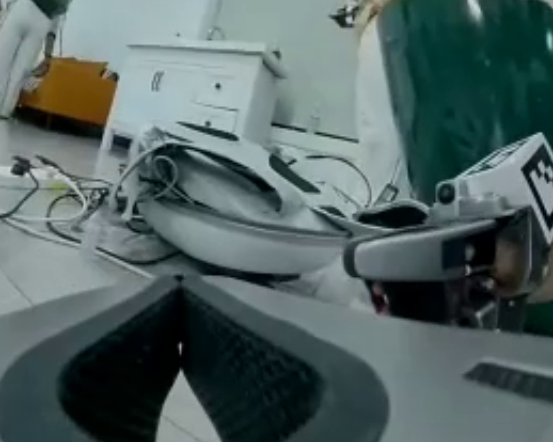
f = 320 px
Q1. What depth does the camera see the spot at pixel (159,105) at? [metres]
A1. Roughly 1.76 m from the viewpoint.

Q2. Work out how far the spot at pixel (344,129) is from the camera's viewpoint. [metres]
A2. The camera is 2.18 m from the spot at pixel (344,129).

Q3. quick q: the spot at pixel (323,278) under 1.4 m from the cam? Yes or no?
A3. yes

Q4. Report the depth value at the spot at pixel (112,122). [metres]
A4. 1.88 m from the camera.

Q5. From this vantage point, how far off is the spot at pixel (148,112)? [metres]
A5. Around 1.79 m.

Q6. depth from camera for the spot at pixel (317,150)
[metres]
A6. The spot at pixel (317,150) sits about 2.17 m away.

